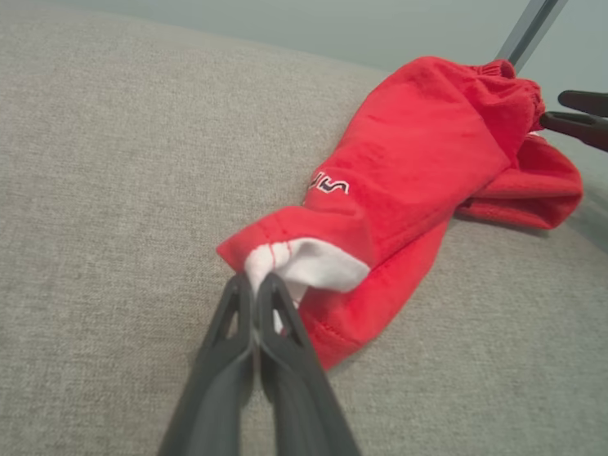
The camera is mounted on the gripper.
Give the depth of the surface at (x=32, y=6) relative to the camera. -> 30.3 cm
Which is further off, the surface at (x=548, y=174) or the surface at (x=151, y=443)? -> the surface at (x=548, y=174)
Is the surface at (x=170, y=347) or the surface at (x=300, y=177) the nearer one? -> the surface at (x=170, y=347)
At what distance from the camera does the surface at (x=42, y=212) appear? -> 15.3 cm
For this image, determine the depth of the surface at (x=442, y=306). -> 19.0 cm
